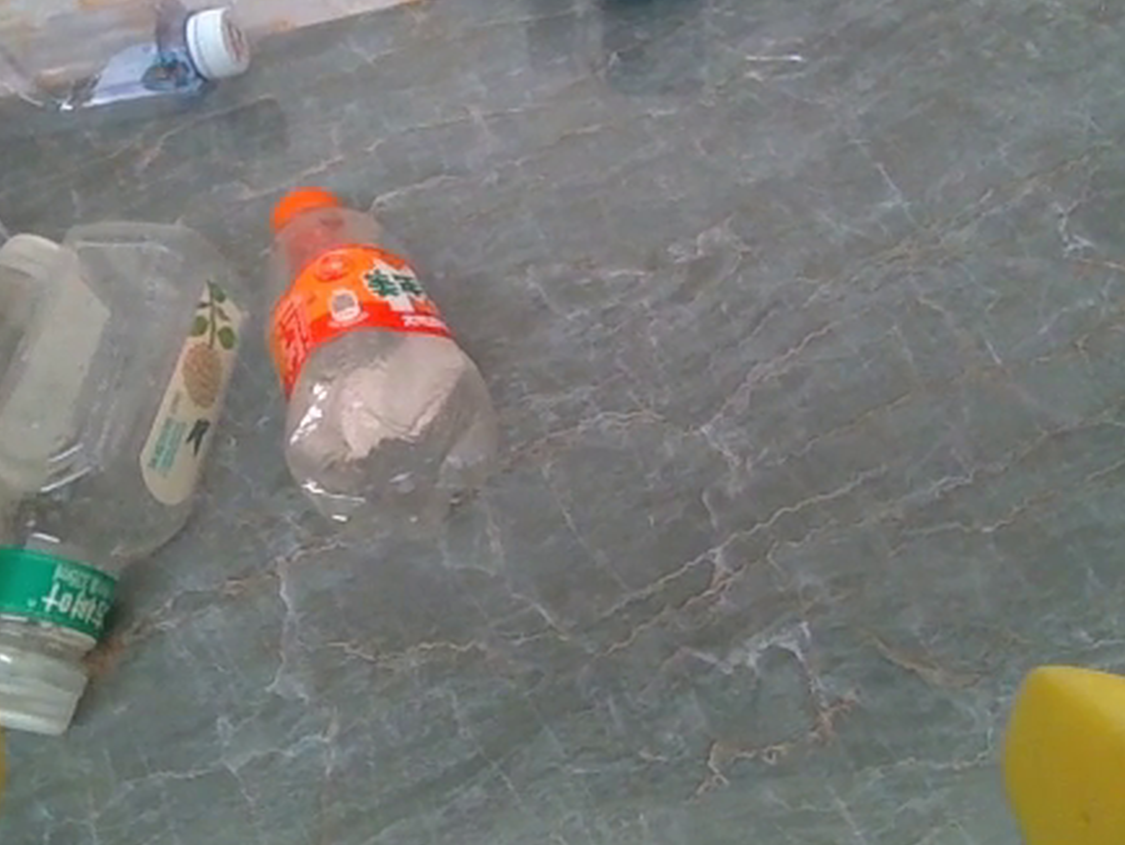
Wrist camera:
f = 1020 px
<question>If the orange-label bottle at (359, 369) and the green-capped bottle at (128, 405) were accidentally swapped, on which side of the green-capped bottle at (128, 405) would the orange-label bottle at (359, 369) then be, left or right?</question>
<answer>left</answer>
<question>For an arm entering from the right edge of the camera's view, which of the green-capped bottle at (128, 405) or the orange-label bottle at (359, 369) is first in line?</question>
<answer>the orange-label bottle</answer>
